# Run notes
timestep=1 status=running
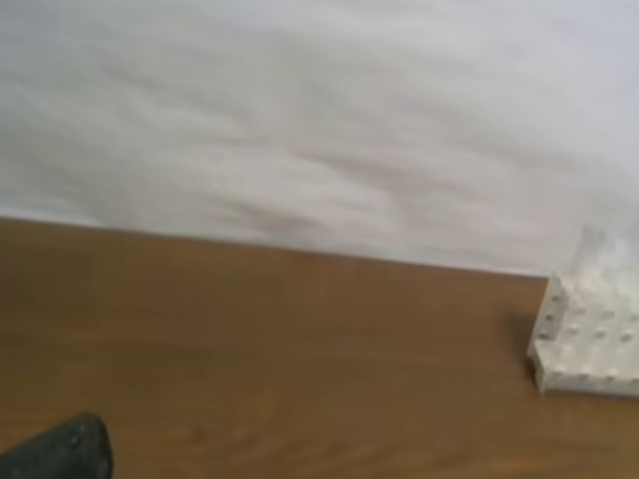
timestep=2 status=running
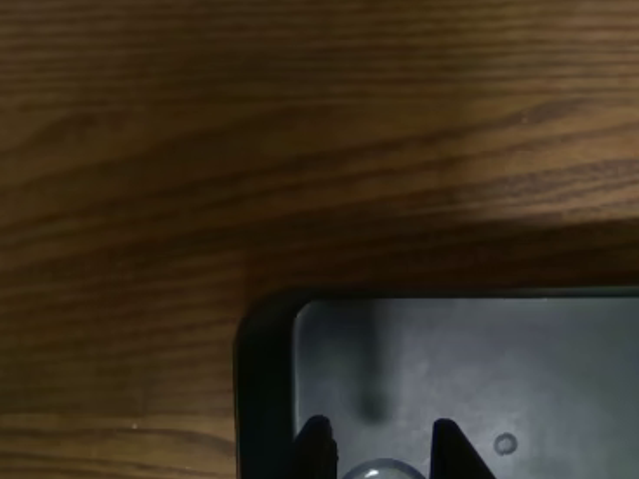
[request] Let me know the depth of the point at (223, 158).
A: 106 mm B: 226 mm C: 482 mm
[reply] B: 226 mm
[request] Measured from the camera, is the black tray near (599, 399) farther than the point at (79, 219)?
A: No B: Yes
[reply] A: No
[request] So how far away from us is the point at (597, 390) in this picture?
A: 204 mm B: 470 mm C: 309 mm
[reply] A: 204 mm
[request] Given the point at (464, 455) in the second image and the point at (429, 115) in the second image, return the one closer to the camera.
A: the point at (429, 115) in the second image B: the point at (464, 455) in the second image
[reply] B: the point at (464, 455) in the second image
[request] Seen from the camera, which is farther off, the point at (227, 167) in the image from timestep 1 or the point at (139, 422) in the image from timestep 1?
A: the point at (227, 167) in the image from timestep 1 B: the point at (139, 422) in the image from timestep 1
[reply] A: the point at (227, 167) in the image from timestep 1
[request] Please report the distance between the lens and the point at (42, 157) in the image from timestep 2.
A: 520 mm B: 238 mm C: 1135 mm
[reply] B: 238 mm
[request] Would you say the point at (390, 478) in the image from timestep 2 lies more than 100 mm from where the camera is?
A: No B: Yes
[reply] A: No
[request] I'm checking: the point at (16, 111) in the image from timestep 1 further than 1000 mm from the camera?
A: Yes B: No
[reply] B: No
